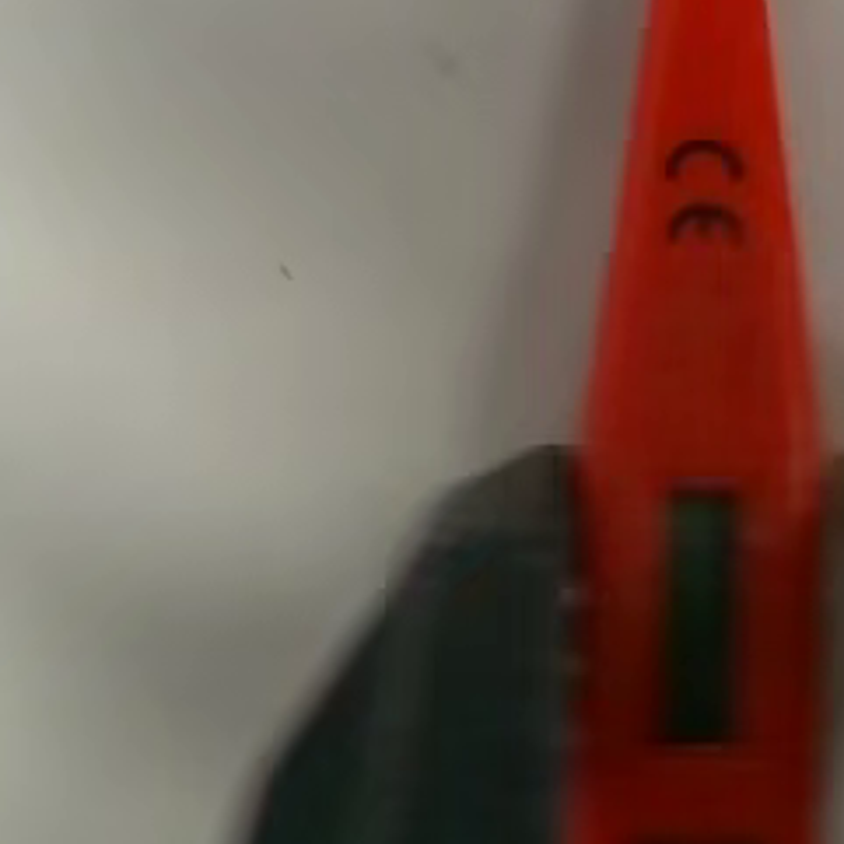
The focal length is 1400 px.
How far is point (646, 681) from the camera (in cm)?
9.0
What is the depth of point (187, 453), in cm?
10.6
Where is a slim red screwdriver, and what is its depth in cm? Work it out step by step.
Pixel: (695, 422)
Edges: (586, 419), (820, 428)
Size in pixels = √((820 − 586)² + (428 − 419)²) = 234 px
True size ≈ 1.6 cm
Distance from the camera = focal length × true size ÷ size in pixels = 1400 × 1.6 ÷ 234 = 9.6 cm
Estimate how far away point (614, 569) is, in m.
0.091
